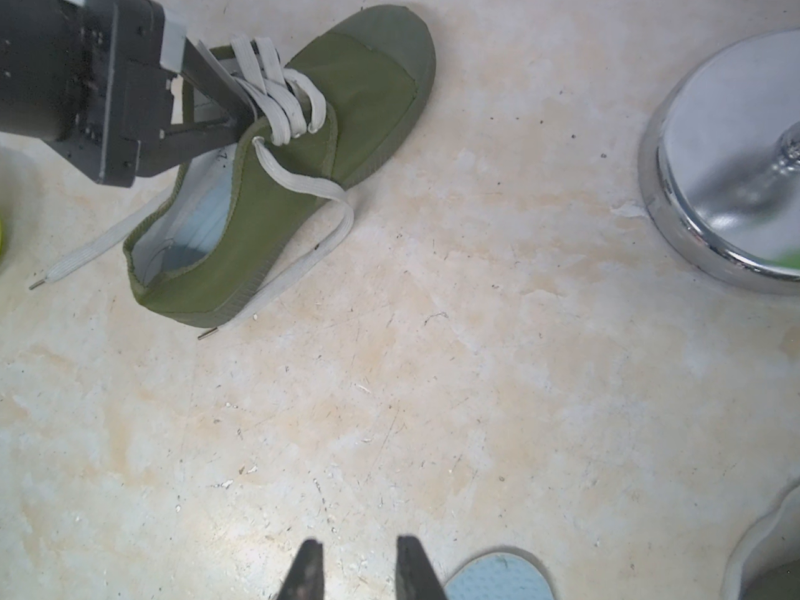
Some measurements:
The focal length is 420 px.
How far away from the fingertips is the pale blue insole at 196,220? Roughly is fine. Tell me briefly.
Roughly 235 mm.
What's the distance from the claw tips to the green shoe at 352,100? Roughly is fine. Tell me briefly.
Looks like 248 mm.
